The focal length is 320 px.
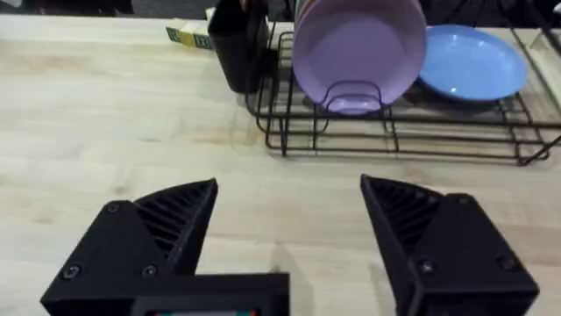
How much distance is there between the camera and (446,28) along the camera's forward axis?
537 millimetres

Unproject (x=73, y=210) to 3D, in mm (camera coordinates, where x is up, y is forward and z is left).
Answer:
(-71, 403, 266)

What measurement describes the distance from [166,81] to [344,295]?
431mm

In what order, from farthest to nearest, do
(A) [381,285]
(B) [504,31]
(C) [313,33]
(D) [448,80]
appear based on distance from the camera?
(B) [504,31] > (D) [448,80] > (C) [313,33] > (A) [381,285]

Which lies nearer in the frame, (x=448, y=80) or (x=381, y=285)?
(x=381, y=285)

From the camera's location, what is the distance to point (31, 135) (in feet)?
1.57

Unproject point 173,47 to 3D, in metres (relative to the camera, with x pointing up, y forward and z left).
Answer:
(0.198, 0.602, 0.207)

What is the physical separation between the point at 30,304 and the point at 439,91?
55.8cm

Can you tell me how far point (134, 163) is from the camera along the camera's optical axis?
442 millimetres

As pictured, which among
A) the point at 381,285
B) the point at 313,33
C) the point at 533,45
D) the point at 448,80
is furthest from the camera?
the point at 533,45

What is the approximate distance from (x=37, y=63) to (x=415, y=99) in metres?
0.67

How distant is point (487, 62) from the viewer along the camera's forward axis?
50.7 centimetres

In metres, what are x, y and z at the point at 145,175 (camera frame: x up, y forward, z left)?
(-0.029, 0.430, 0.187)

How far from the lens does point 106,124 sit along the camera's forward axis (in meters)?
0.49

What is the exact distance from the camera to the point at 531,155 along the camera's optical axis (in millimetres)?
429

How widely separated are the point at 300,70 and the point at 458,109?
0.822ft

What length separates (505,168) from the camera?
1.387ft

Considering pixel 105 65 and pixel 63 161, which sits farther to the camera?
pixel 105 65

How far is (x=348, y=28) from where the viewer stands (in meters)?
0.42

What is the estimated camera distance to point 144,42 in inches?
24.19

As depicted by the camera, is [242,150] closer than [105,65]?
Yes

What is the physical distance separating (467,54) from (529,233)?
298 mm

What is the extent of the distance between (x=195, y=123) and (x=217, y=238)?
7.45 inches
